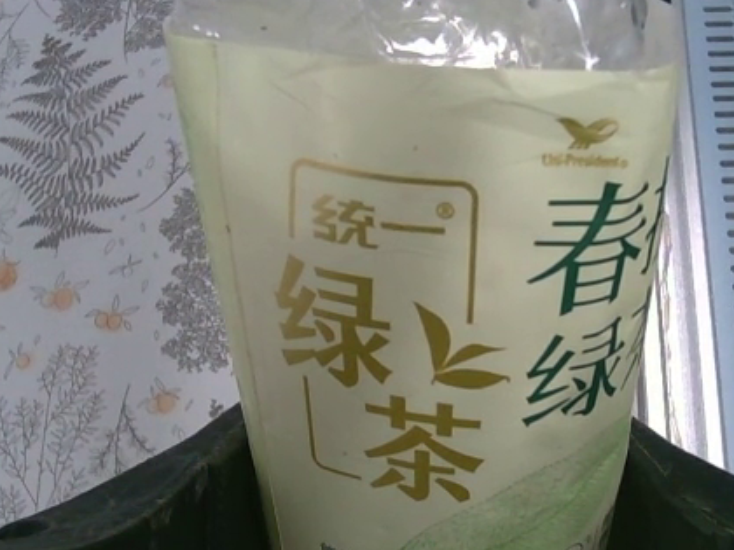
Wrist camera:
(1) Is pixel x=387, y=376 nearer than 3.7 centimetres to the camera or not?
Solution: No
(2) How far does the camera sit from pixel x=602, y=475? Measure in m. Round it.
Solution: 0.09 metres
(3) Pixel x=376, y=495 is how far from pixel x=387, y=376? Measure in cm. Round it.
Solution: 2 centimetres
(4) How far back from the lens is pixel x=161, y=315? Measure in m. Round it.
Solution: 0.42 metres
